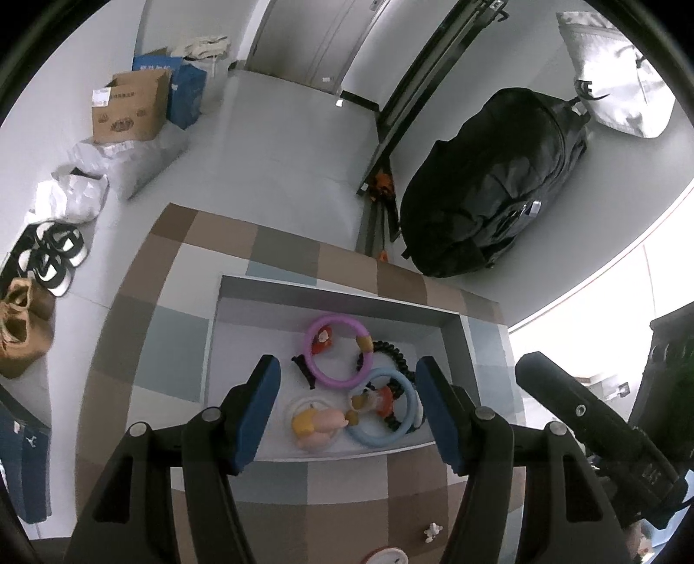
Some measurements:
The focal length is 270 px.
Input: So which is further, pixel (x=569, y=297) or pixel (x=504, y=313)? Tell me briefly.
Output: Pixel (x=504, y=313) is further away.
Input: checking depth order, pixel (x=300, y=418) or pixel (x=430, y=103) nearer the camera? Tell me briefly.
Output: I'd say pixel (x=300, y=418).
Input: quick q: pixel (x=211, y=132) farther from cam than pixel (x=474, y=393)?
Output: yes
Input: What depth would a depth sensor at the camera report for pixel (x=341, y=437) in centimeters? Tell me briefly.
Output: 17.5 cm.
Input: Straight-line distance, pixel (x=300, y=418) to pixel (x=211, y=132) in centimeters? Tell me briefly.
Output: About 126.9 cm apart.
